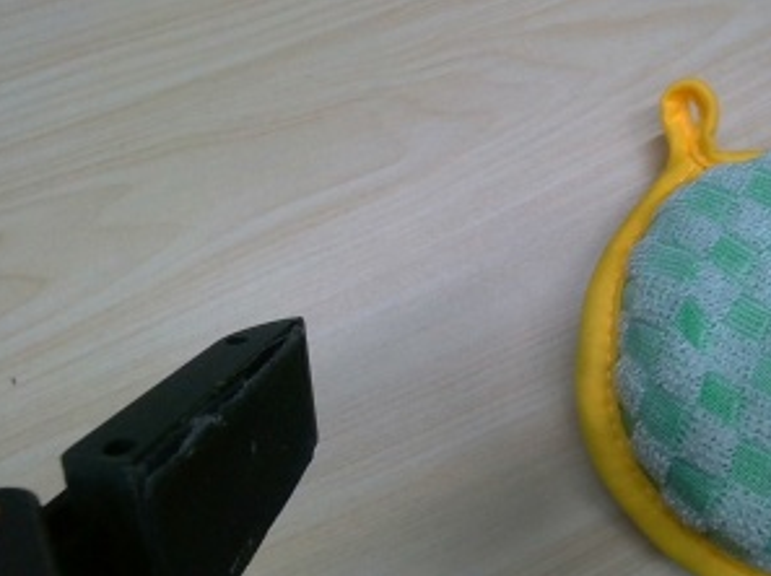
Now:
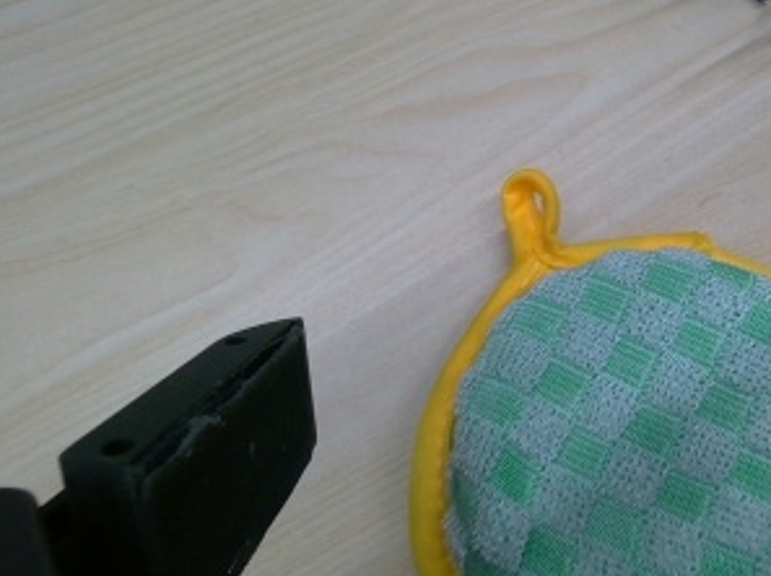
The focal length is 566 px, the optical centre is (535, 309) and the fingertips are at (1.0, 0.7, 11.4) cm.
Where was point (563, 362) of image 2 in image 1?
[732, 237]
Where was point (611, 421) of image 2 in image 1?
out of view
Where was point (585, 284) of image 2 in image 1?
[751, 175]
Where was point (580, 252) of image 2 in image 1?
[734, 156]
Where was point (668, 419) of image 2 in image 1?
out of view
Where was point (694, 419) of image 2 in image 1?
out of view
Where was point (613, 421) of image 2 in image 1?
out of view
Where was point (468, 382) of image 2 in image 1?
[645, 248]
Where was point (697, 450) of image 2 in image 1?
out of view
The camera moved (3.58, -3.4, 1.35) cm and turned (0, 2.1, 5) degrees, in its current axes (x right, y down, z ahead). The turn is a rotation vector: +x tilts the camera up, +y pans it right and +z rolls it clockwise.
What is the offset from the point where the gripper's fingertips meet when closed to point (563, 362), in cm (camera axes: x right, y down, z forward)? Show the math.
Match in image 1: (732, 237)
Lens distortion: small
With the camera's turn undone = (732, 237) rotated by (0, -2.1, -5) degrees = (702, 222)
Disparity in y = 222 − 362 = -140 px
Pixels from centre = 222 − 309 = -87 px
Depth = (focal length × move down − pixels from centre × move ahead) ÷ disparity = (566 × (-3.4) − (-87) × 1.35) ÷ (-140) = (-1924.4 − (-117.45)) ÷ (-140) = -1806.95 ÷ (-140) = 12.9 cm
Right of the camera = (x − centre x) × depth ÷ focal length = (563 − 535) × 12.9 ÷ 566 = 0.6 cm
Down from the camera = (y − centre y) × depth ÷ focal length = (362 − 309) × 12.9 ÷ 566 = 1.2 cm
From the fingertips = (right, down, depth) − fingertips = (0.6, 1.2, 12.9) − (1.0, 0.7, 11.4) = (-0.4, 0.5, 1.5) cm
If I closed now, would that point be between the fingertips? maybe
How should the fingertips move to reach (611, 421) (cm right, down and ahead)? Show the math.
Match in image 1: out of view, so can't triangulate
Estimated depth ≈ 12.5 cm
Right of the camera = (x − centre x) × depth ÷ focal length = (611 − 535) × 12.5 ÷ 566 = 1.7 cm
Down from the camera = (y − centre y) × depth ÷ focal length = (421 − 309) × 12.5 ÷ 566 = 2.5 cm
From the fingertips = (right, down, depth) − fingertips = (1.7, 2.5, 12.5) − (1.0, 0.7, 11.4) = (0.7, 1.8, 1.1) cm
If I closed now, would that point be between the fingertips? no
